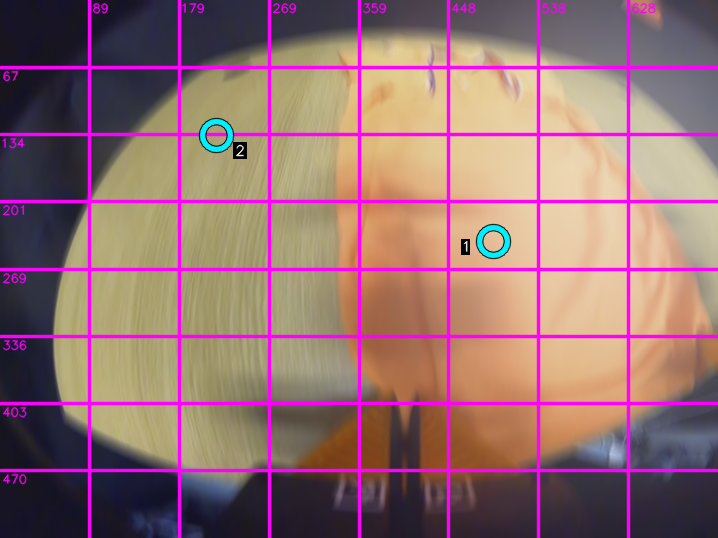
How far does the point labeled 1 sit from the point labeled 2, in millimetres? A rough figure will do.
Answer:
315 mm
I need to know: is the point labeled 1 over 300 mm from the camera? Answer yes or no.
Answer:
no
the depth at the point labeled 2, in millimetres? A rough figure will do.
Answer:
272 mm
